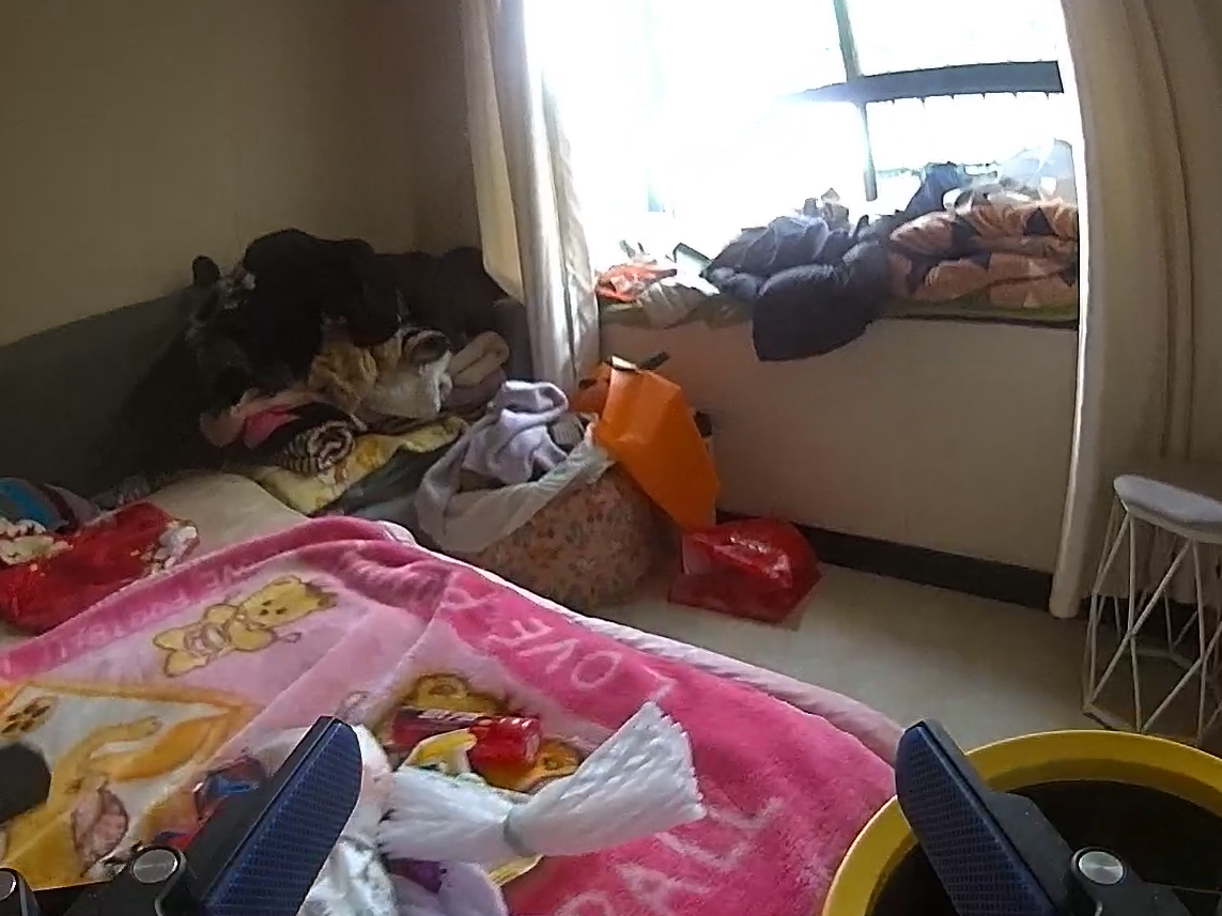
(1) would the red bag located at <743, 560> travel farther from the camera or closer to it on its way to the foam netting located at <572, 806>?
Solution: closer
(2) Is the width of the red bag located at <743, 560> over 200 millimeters? Write 1 for yes and 0 for no.
Solution: 1
(3) As the camera sees it, how much left or right, up or down, and forward or back does the orange bag located at <658, 443> need to travel to get to the foam netting located at <572, 806>? [millimetres] Roughly is fine.
Solution: left: 87, down: 343 and back: 1345
